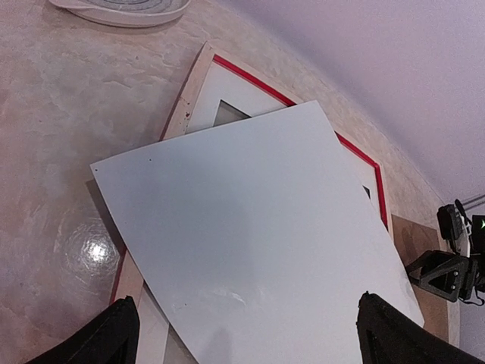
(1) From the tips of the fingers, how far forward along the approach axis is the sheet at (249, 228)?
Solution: 116 millimeters
